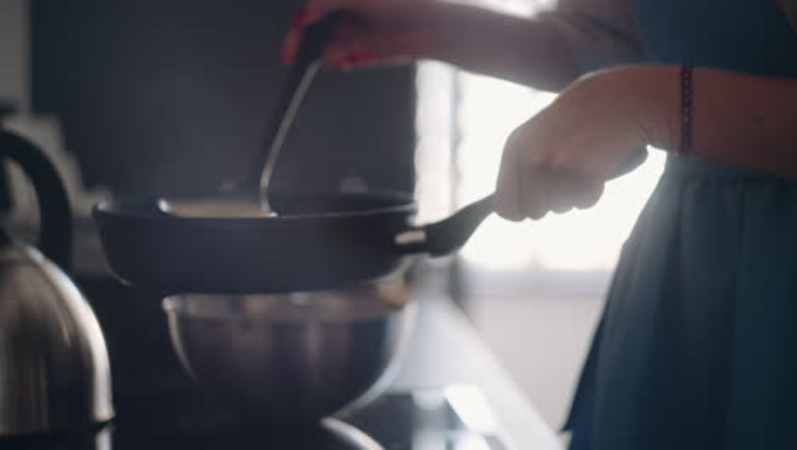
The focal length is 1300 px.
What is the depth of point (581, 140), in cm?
91.9
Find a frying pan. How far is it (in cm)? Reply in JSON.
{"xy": [278, 242], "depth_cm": 94.8}
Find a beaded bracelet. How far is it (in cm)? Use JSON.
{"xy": [685, 109], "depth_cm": 93.0}
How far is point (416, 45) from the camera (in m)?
1.26
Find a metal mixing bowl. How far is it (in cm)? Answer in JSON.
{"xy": [292, 346], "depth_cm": 102.9}
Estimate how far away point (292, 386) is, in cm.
104.0
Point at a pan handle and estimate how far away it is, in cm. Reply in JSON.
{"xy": [469, 222], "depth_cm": 99.4}
